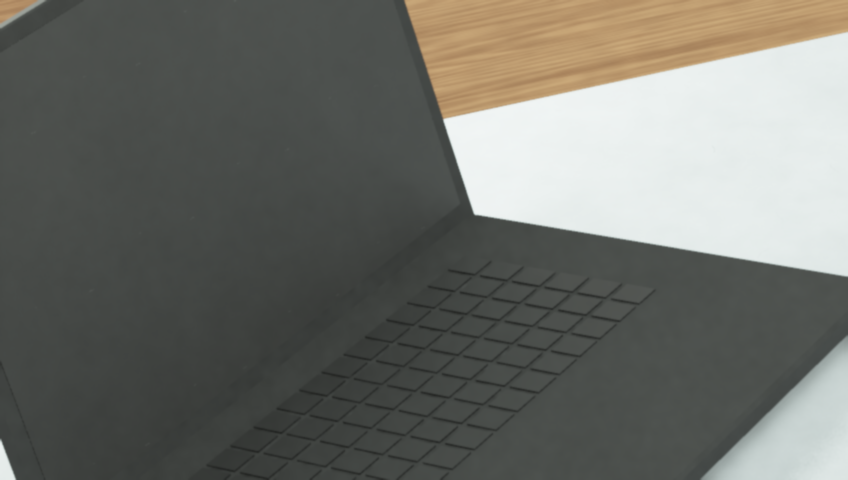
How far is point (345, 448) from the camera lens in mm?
1683

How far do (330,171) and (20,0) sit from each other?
10.089 feet

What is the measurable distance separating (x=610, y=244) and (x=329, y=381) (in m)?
0.182

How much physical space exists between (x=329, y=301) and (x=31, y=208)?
0.212 m

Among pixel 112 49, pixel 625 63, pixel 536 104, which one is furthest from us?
pixel 625 63

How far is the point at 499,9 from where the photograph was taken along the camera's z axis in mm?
4596

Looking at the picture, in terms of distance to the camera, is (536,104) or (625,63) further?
(625,63)

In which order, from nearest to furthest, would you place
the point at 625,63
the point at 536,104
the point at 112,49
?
the point at 112,49 → the point at 536,104 → the point at 625,63

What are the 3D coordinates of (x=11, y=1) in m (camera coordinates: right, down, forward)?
(-0.545, -0.315, 4.827)

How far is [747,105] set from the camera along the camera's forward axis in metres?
2.003

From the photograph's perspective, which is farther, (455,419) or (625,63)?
(625,63)

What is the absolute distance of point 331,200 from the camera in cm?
180.2

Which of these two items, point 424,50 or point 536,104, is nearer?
point 536,104

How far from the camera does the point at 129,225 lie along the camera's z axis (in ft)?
5.530

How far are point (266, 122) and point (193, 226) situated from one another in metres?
0.076

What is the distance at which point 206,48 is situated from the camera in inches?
68.30

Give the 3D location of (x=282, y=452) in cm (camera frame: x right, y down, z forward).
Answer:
(-6.5, 9.8, 168.5)

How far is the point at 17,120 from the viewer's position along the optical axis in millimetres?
1631

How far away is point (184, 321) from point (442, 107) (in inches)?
103.98

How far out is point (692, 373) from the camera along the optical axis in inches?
67.22

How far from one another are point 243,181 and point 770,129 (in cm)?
35.2

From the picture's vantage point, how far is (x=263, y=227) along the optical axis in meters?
1.760

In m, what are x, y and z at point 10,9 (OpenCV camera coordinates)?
(-0.544, -0.303, 4.801)
